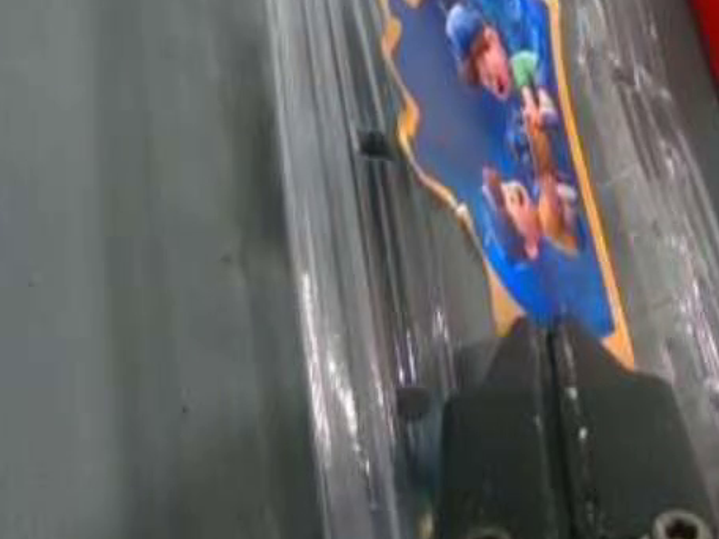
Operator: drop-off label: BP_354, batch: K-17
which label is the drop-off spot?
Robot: The drop-off label is BP_354.
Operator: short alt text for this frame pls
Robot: Gripper jaws at a cartoon-printed piece
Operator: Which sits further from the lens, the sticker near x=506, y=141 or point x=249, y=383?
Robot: the sticker near x=506, y=141
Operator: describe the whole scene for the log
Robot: Dark gripper jaws come in from the bottom right and meet the end of a blue, orange-edged piece printed with cartoon characters. Shiny, ridged clear plastic lies around it, and a plain grey surface fills the left side. The picture is fairly blurry.
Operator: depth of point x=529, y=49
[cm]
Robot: 17cm
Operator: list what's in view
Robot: A blue cartoon-printed piece with an orange edge, dark gripper jaws, shiny clear plastic, a plain grey surface and a bit of something red in a corner.
